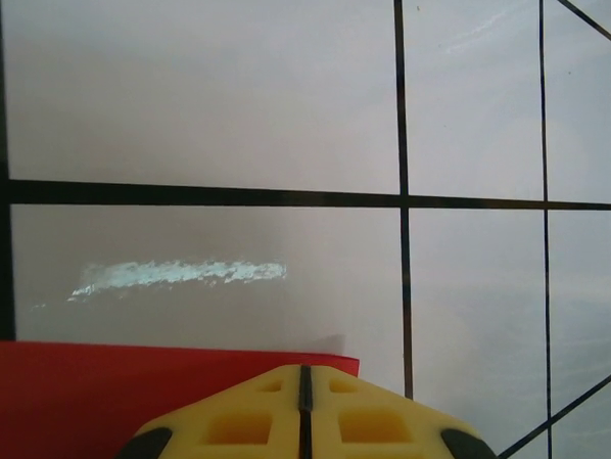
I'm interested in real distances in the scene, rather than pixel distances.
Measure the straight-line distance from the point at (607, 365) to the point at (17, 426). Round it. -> Between the point at (607, 365) and the point at (17, 426), the distance is 11in.
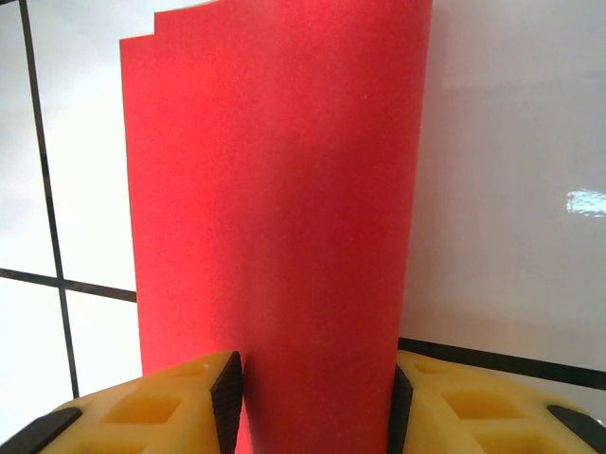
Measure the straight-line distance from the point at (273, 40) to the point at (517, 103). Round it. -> Between the point at (273, 40) and the point at (517, 103), the distance is 2in.
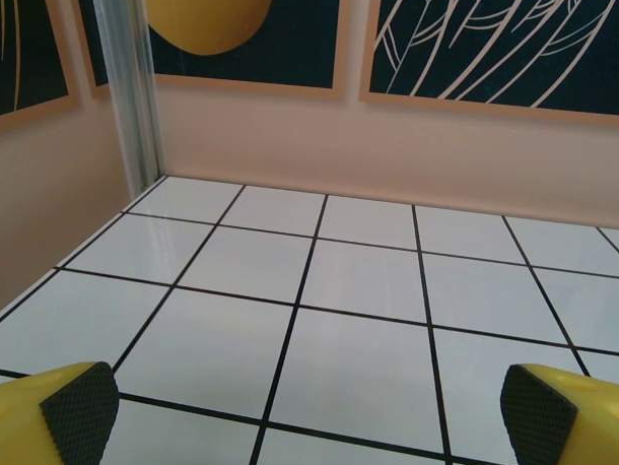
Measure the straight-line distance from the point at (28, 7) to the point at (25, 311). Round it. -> Between the point at (28, 7) and the point at (25, 311), the distance is 10in.
